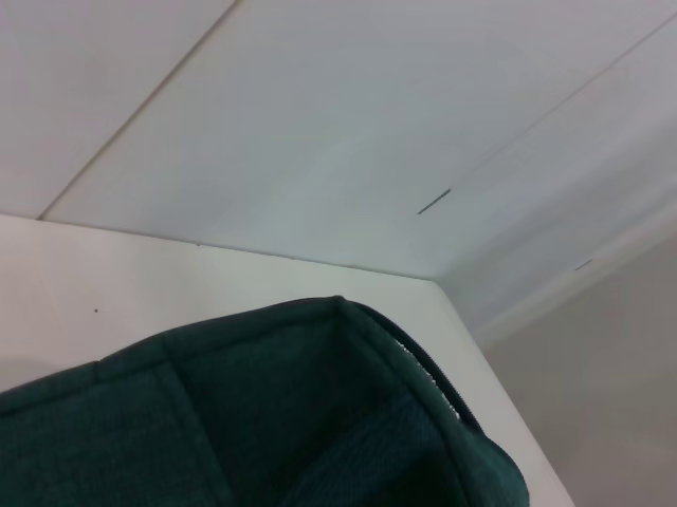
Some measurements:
Which would the camera see as farther away: point x=37, y=101 or point x=350, y=27? Tell me briefly.
Point x=350, y=27.
ok so point x=511, y=325 and point x=359, y=94, which one is further away from the camera in this shot
Tell me briefly.
Point x=511, y=325 lies farther out.
Distance of point x=304, y=135 from the lens? I need it in m. Tell me briefly.
Approximately 0.457 m.
which one is more distant point x=112, y=121 or point x=520, y=459
Tell me briefly.
That's point x=520, y=459.
Say how far point x=304, y=135 is from point x=37, y=101. I need it in m. Tell me briefly.
Approximately 0.182 m.
